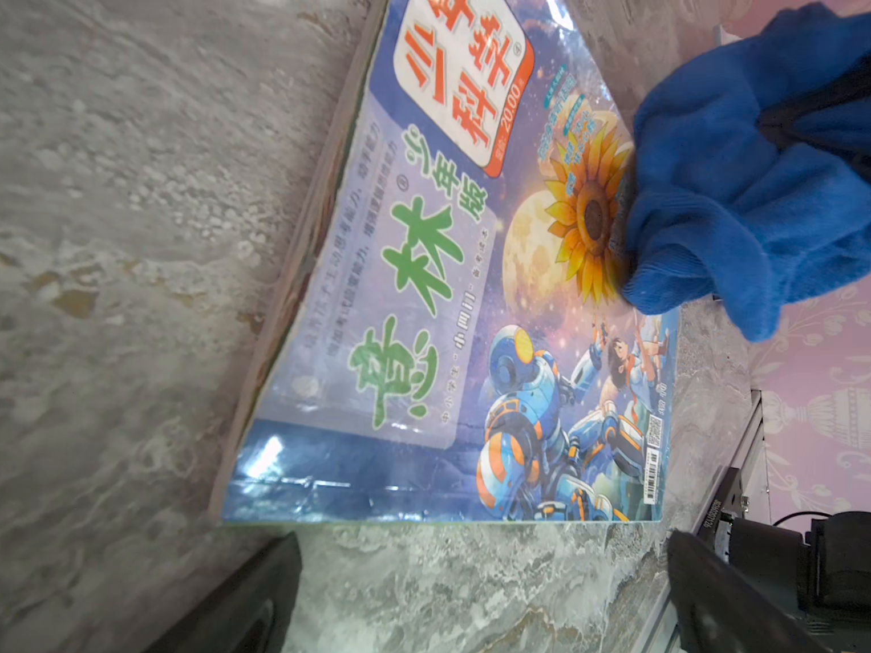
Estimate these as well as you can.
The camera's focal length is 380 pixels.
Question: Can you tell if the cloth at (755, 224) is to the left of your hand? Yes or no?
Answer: No

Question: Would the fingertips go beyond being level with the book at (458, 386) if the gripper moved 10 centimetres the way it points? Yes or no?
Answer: Yes

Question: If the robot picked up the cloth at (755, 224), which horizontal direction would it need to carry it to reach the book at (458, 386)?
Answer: Left

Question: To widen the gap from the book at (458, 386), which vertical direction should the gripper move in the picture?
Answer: Down

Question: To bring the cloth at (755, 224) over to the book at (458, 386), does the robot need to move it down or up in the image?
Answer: Down

